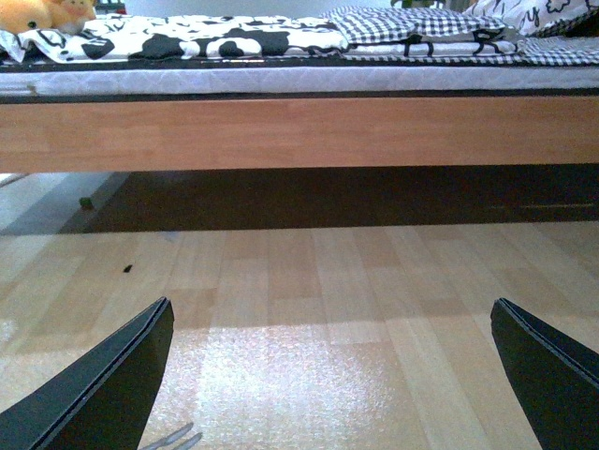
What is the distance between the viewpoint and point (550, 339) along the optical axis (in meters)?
0.083

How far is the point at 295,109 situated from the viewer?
2.817 ft

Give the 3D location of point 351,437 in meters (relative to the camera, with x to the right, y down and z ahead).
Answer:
(0.087, 0.348, 0.617)

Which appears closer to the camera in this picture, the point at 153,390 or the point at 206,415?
the point at 153,390

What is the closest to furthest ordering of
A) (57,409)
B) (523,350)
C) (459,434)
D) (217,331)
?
(57,409) < (523,350) < (459,434) < (217,331)

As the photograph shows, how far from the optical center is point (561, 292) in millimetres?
932

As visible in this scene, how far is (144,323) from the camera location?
8.8 centimetres

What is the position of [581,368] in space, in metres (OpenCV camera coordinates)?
(0.057, 0.028, 0.074)

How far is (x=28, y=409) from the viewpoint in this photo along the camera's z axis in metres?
0.064

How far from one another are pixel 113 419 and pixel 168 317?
27 millimetres

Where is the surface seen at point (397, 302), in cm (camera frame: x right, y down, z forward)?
(24.1, 18.1, 91.4)

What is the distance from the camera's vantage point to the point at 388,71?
2.807 ft

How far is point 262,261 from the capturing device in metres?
1.051

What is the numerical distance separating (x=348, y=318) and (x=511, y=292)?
1.409ft

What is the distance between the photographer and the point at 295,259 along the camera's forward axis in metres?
1.055

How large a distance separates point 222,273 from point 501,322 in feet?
3.115

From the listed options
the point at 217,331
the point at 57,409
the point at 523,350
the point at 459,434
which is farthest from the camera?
the point at 217,331

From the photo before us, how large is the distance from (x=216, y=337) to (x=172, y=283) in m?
0.230

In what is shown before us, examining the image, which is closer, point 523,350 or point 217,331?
point 523,350

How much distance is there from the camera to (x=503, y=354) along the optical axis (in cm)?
9.7

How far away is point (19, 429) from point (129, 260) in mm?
1078

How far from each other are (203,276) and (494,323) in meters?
0.954

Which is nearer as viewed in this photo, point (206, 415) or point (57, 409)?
point (57, 409)
